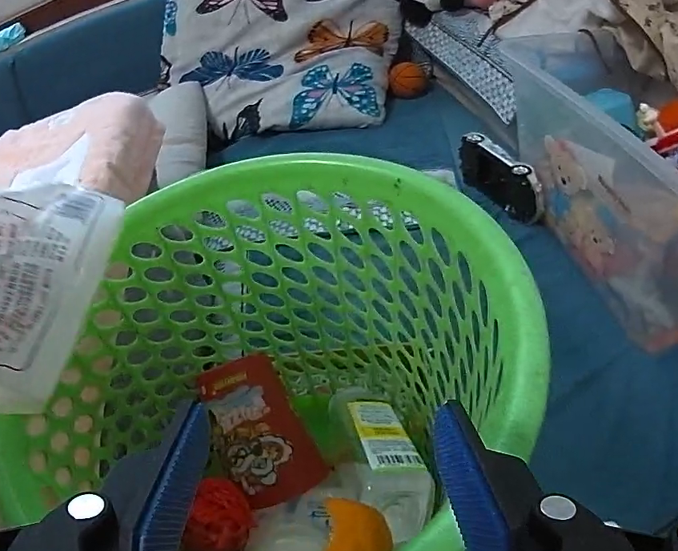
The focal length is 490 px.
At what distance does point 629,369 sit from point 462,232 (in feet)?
1.268

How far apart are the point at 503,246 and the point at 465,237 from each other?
0.025 m

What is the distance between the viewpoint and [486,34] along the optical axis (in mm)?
814

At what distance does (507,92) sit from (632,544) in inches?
32.45

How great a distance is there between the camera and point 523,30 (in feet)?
2.453

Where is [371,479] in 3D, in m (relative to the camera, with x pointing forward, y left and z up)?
(0.259, -0.018, -0.113)

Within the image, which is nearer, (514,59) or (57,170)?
(57,170)

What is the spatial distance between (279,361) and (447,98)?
0.877 meters

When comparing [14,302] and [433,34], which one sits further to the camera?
[433,34]

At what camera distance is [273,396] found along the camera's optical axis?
1.088 feet

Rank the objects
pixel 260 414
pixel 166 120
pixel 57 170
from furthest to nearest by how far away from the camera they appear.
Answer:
pixel 166 120, pixel 57 170, pixel 260 414

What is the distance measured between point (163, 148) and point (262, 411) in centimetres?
70.0

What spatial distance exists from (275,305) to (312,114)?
2.423 feet

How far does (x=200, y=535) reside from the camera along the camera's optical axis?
0.898ft

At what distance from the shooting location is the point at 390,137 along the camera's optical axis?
3.181 ft

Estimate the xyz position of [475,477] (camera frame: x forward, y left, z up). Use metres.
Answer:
(0.089, -0.027, -0.040)

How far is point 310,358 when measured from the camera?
0.401 metres

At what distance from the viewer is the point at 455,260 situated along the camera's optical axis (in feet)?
0.842

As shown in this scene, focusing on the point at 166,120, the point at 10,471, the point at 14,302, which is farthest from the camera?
the point at 166,120

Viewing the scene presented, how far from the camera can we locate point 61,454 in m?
0.222

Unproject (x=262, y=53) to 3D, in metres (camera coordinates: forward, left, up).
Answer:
(1.051, 0.174, 0.514)

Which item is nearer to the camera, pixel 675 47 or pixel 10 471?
pixel 10 471

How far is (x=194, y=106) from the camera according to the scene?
100.7cm
